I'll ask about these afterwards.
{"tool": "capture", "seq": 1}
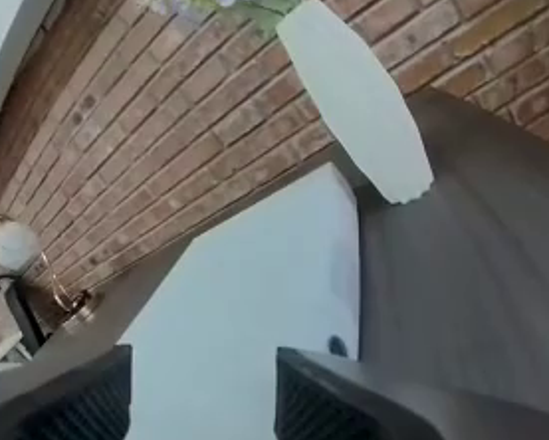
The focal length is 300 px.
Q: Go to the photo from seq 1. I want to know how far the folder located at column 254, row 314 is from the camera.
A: approximately 21.2 cm
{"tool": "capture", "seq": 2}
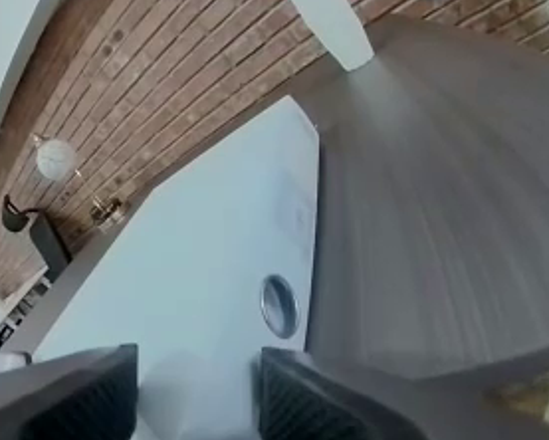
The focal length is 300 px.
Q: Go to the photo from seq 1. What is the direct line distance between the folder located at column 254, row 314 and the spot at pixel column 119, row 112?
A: approximately 67.3 cm
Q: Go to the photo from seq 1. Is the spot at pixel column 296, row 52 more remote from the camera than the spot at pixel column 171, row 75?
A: nope
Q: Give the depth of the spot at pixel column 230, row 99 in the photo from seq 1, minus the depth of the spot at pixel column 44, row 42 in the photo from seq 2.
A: -16.0 cm
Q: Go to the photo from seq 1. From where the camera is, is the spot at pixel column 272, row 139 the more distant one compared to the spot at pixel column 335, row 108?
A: yep
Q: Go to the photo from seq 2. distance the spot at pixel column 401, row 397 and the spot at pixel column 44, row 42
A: approximately 130.0 cm
